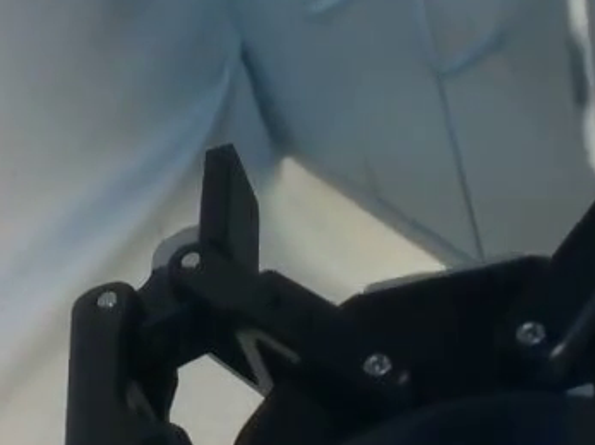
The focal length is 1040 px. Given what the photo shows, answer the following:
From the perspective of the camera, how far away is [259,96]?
542 mm

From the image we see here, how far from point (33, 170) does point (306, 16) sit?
15.4 centimetres

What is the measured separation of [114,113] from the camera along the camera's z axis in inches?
20.02

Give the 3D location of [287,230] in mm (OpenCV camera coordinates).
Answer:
(-6, 4, 592)

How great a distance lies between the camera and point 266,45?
0.504 meters

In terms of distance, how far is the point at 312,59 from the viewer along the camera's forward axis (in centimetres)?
46.5

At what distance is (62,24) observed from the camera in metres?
0.477

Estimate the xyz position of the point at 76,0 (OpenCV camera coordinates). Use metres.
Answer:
(-0.100, -0.100, 0.476)

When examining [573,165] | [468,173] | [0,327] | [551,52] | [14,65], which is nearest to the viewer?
[551,52]

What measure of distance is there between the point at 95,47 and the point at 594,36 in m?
0.273

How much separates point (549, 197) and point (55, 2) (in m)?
0.242

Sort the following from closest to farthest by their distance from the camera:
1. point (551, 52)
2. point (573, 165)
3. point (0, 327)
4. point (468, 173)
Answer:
point (551, 52) < point (573, 165) < point (468, 173) < point (0, 327)

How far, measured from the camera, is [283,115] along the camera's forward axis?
54.2 centimetres

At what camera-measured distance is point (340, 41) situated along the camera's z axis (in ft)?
1.407

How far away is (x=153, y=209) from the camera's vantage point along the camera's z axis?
53.6 cm

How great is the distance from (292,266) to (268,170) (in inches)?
2.63

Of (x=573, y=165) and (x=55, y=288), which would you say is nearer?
(x=573, y=165)

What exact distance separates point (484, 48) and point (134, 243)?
0.848 ft

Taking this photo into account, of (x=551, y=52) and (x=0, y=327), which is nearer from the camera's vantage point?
(x=551, y=52)

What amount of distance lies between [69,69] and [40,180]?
0.056 m

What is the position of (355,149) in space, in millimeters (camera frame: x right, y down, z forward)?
(27, -34, 484)

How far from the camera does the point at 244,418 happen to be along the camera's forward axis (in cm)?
64.2

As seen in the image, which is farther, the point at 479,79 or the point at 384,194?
the point at 384,194
